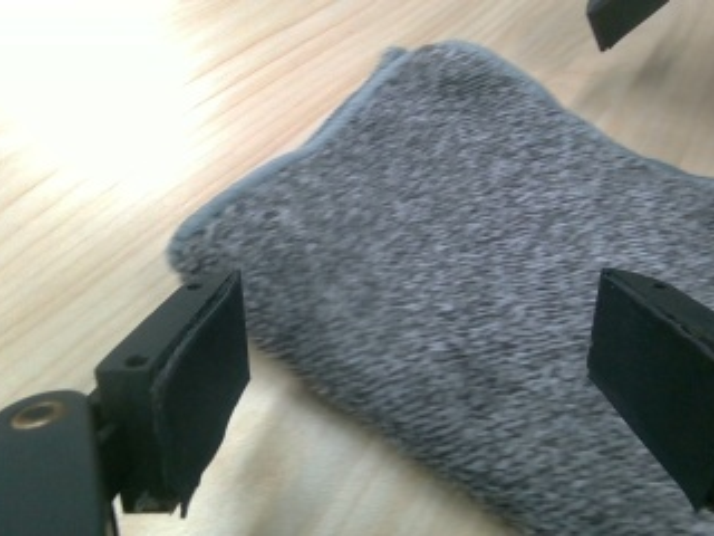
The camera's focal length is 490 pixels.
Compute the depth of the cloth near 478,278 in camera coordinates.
5.7 inches

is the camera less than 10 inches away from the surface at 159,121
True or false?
true

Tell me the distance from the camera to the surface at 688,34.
9.1 inches

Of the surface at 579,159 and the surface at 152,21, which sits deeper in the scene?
the surface at 152,21

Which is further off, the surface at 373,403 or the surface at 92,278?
the surface at 92,278

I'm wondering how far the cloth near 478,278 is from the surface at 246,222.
2.8 inches

